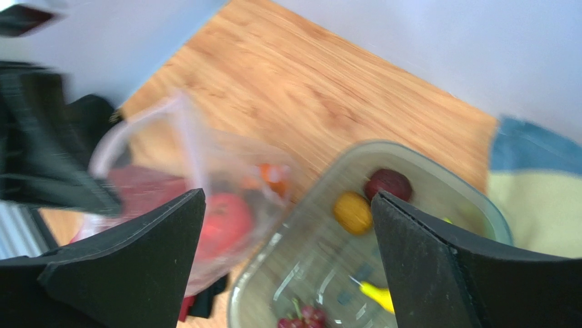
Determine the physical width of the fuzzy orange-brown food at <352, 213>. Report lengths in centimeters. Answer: About 6.5 centimeters.
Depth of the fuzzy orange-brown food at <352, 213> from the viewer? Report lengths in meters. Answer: It's about 0.436 meters away.
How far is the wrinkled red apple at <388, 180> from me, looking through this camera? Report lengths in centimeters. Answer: 42.5 centimeters or so.
